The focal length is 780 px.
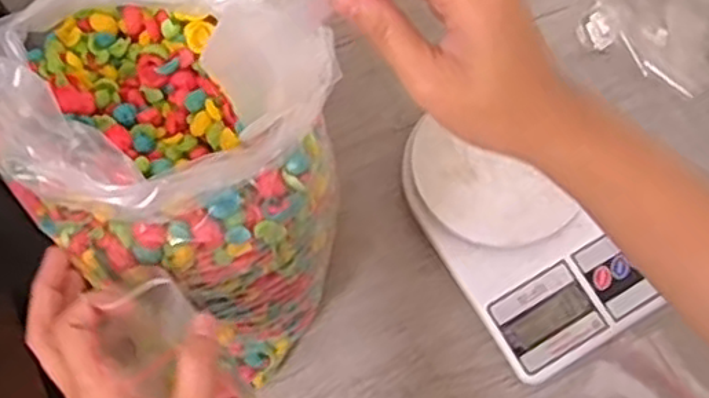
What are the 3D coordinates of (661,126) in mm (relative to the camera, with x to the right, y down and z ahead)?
(259, -63, 657)

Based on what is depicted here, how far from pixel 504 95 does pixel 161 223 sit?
191 millimetres

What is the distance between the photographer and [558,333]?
0.577 m

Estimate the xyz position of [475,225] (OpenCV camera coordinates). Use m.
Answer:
(0.090, 0.018, 0.588)

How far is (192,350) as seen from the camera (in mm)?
350

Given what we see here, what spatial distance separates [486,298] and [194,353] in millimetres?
287

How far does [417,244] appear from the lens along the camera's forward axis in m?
0.632

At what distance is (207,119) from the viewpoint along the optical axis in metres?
0.452

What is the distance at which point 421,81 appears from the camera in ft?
0.997

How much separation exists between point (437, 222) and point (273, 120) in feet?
0.761

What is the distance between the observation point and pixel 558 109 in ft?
0.998

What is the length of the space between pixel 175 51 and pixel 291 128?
0.360 ft

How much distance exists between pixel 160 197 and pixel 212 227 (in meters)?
0.040

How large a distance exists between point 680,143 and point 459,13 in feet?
1.422

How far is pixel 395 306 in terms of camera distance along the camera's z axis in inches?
24.14

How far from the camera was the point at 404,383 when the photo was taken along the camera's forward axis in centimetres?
58.9

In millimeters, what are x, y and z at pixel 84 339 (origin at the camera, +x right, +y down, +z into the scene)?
(-126, 64, 370)

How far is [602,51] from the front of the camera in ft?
2.214
